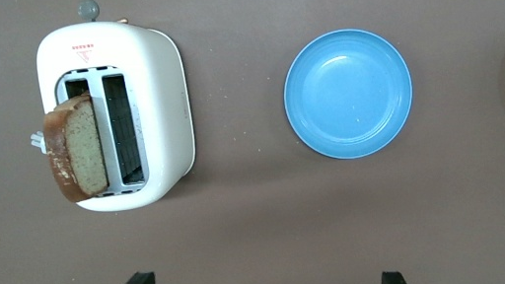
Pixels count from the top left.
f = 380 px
Would a small pan to the left move the toaster closer to the edge of the picture?
a: yes
b: no

b: no

If a vertical line through the gripper splits the frame and I delete the piece holding the toaster, is it the left or right piece that gets deleted?
a: right
b: left

b: left

